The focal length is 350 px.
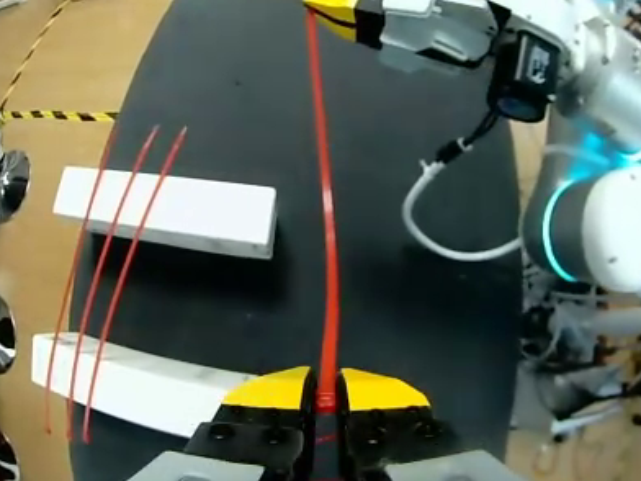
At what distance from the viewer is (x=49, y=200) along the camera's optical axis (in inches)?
47.17

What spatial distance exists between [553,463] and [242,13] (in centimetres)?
207.9

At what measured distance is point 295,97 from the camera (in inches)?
20.37

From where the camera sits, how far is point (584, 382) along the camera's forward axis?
89.4 cm

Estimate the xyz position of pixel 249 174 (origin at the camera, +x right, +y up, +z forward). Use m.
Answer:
(-0.102, 0.094, 0.483)

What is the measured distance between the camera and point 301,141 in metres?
0.50

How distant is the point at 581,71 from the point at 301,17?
0.54 metres

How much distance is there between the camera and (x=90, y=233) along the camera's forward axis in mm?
438

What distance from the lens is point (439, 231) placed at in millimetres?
495

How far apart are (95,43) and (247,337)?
189.7cm

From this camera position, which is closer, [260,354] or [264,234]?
[264,234]

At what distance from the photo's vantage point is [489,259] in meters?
0.50

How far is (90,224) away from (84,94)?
1447mm

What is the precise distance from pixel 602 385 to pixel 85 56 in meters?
2.80

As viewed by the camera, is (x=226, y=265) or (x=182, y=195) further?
(x=226, y=265)

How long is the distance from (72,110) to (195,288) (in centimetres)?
150.8

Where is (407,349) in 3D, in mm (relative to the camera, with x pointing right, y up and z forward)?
(120, -152, 455)

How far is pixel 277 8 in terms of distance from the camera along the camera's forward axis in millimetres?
557

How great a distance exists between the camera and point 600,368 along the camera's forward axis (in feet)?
3.00

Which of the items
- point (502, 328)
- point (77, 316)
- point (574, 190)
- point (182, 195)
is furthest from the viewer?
point (502, 328)

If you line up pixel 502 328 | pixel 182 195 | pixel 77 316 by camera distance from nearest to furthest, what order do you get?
pixel 182 195, pixel 77 316, pixel 502 328

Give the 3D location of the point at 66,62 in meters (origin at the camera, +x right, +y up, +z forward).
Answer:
(-1.412, 0.943, 1.333)
